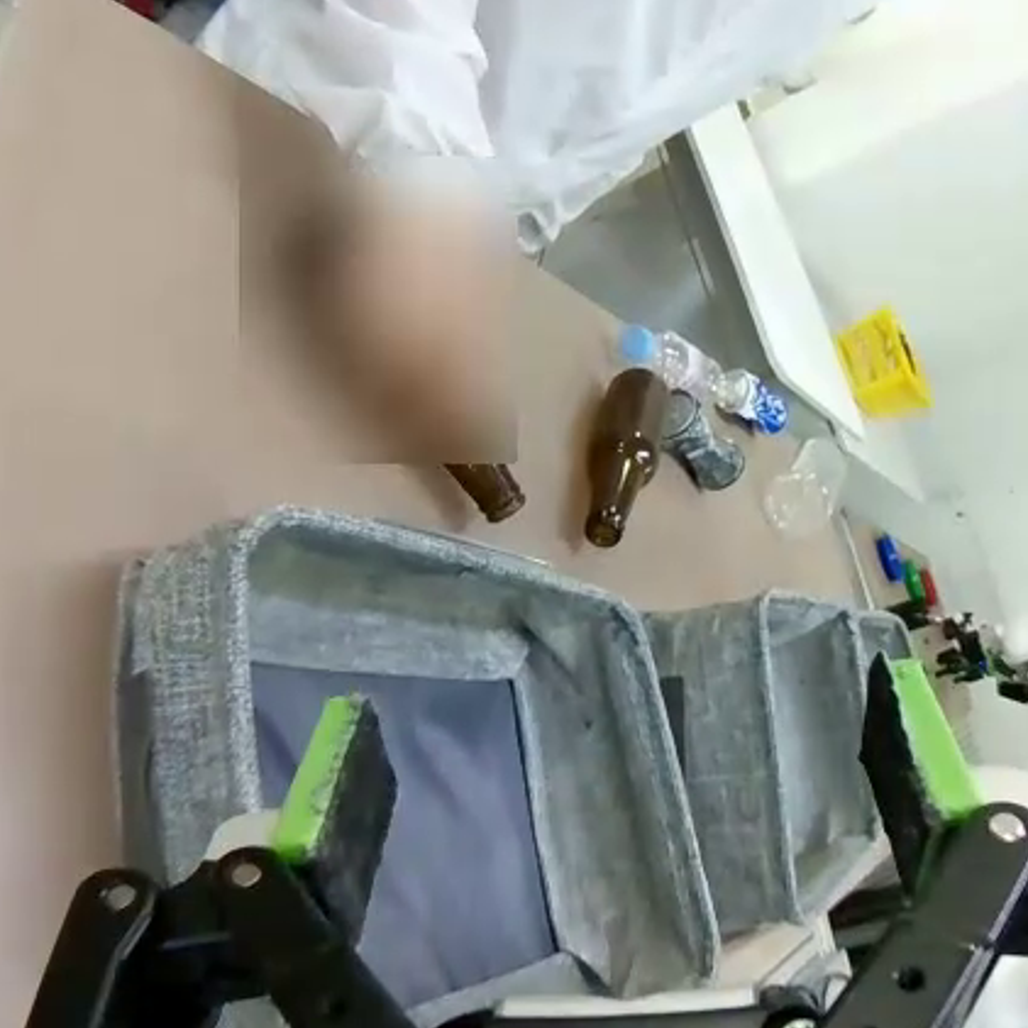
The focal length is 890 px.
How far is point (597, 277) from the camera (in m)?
2.41
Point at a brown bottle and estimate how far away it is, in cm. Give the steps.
Position in the image: (628, 421)
Edge pixels: (590, 450), (656, 466)
Span in pixels = sqrt((656 - 590)**2 + (466 - 450)**2) = 68 px
Real span ~ 5.1 cm
Depth = focal length * real span / span in pixels = 890 * 5.1 / 68 = 66.8 cm
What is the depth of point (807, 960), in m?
0.97
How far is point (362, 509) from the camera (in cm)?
43.9
